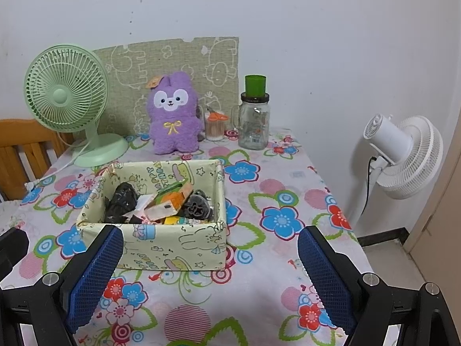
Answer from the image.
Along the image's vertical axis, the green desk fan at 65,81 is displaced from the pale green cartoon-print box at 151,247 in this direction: up.
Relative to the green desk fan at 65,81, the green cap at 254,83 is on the right in the image.
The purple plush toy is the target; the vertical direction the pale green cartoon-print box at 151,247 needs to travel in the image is up.
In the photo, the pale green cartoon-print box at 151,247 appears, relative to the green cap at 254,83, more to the left.
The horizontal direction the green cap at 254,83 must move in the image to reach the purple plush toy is left.
